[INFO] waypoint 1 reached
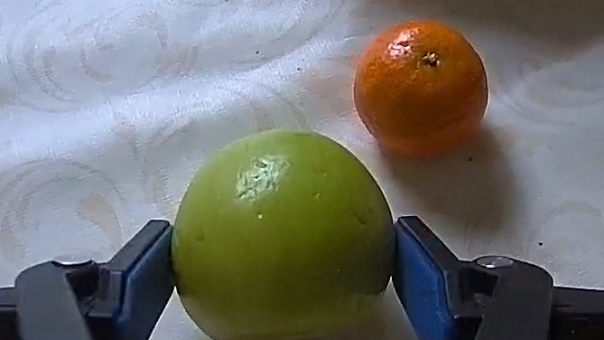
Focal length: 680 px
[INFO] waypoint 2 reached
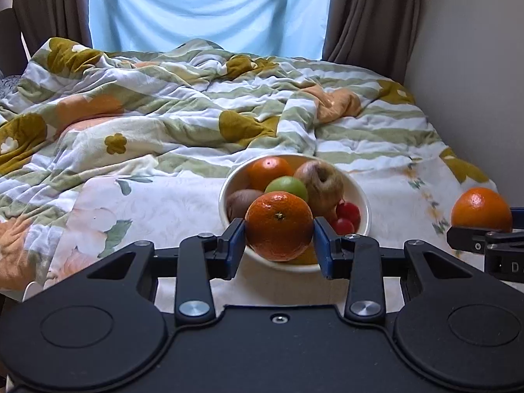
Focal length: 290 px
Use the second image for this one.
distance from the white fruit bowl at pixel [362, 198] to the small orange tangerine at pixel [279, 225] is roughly 28 centimeters
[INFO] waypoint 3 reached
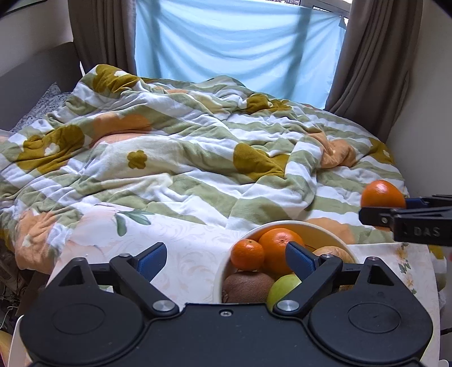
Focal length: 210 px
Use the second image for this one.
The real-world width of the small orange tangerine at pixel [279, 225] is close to 3 centimeters.
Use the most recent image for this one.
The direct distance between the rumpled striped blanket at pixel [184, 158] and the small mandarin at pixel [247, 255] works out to 47 centimeters.
